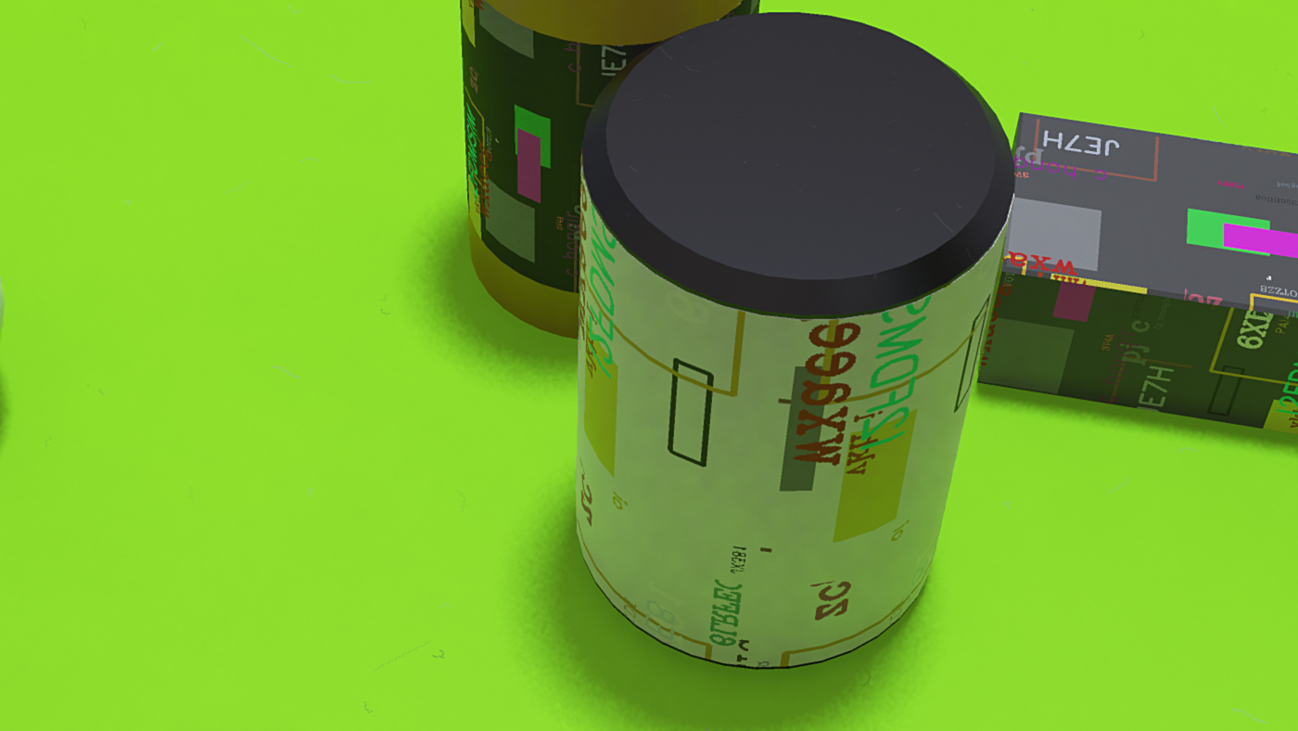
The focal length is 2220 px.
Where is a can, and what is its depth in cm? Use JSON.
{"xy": [779, 329], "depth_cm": 35.8}
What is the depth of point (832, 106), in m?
0.38
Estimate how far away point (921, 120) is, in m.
0.38
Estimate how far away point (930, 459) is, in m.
0.40
